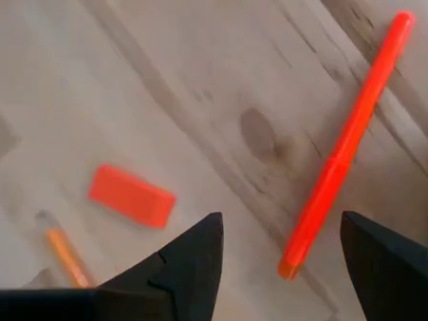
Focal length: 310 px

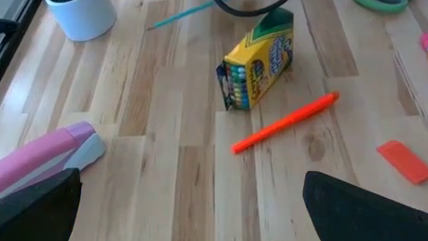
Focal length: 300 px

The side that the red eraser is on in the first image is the left.
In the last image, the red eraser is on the right.
